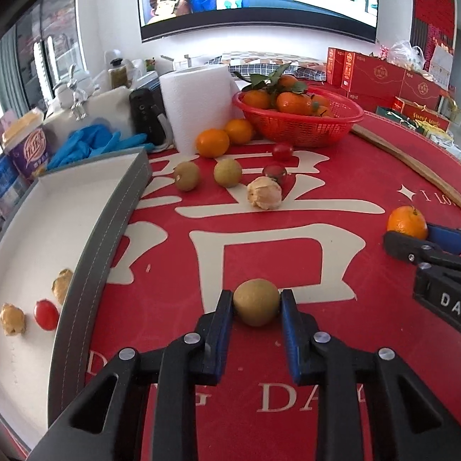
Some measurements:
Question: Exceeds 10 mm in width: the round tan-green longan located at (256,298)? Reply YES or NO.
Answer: YES

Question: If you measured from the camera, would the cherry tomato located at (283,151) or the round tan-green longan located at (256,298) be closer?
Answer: the round tan-green longan

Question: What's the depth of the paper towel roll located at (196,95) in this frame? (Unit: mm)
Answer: roughly 182 mm

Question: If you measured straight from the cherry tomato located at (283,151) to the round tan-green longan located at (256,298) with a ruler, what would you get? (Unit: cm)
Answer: roughly 16.2 cm

